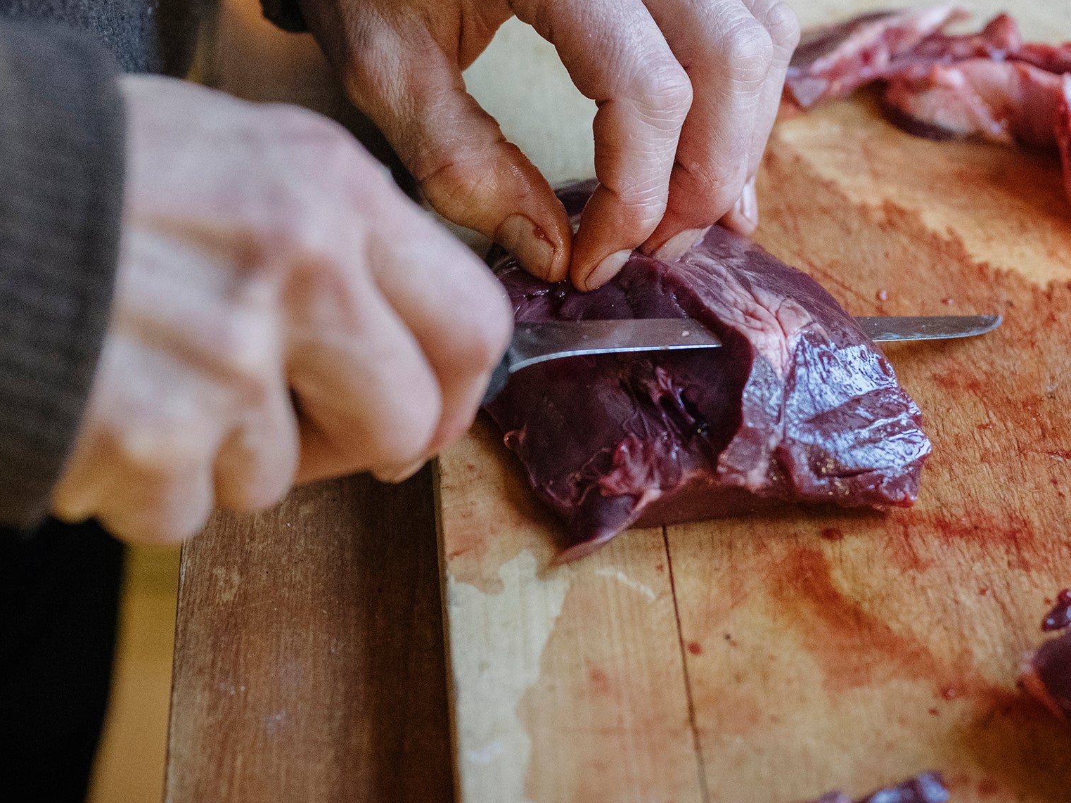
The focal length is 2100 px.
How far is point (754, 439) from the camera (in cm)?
46.9
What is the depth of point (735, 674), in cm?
44.9
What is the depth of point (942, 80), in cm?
57.8
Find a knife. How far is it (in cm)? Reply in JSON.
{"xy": [693, 337], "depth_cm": 48.8}
